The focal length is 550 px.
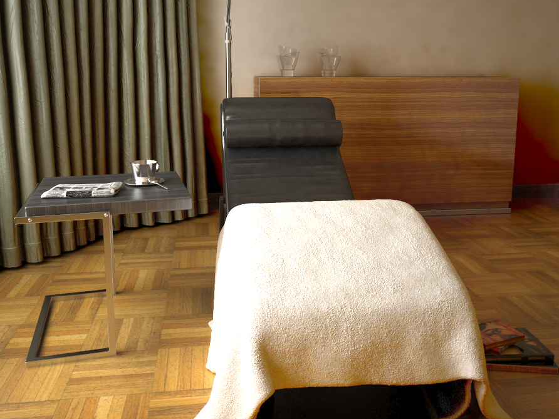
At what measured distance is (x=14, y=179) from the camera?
2567 mm

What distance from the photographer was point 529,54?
3896mm

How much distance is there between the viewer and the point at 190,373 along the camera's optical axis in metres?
1.79

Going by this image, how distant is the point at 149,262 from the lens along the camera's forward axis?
2763 mm

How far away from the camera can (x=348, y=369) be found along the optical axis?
1371 millimetres

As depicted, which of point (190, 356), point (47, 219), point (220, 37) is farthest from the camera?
point (220, 37)

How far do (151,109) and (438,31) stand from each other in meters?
2.05

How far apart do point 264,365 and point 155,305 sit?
1.05 m

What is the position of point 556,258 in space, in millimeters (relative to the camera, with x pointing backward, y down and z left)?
(-2839, 246, -1403)

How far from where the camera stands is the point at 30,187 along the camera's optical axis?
262cm

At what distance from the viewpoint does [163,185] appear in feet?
6.55

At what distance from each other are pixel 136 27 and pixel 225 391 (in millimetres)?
2313

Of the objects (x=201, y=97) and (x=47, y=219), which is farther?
(x=201, y=97)

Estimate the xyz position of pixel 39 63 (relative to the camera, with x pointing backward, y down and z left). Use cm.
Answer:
(-257, -69, 113)

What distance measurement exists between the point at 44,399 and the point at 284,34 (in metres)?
2.71

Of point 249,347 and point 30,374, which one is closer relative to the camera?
point 249,347

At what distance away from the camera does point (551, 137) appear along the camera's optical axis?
408cm

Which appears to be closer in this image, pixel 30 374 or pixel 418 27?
pixel 30 374

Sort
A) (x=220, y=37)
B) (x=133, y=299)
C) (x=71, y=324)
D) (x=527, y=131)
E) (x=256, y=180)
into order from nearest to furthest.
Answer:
(x=71, y=324)
(x=133, y=299)
(x=256, y=180)
(x=220, y=37)
(x=527, y=131)

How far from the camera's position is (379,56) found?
3.75 metres

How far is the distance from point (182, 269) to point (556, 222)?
2.35 meters

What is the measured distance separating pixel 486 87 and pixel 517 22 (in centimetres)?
77

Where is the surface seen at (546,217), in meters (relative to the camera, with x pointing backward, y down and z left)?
(-3.60, 0.05, -1.73)
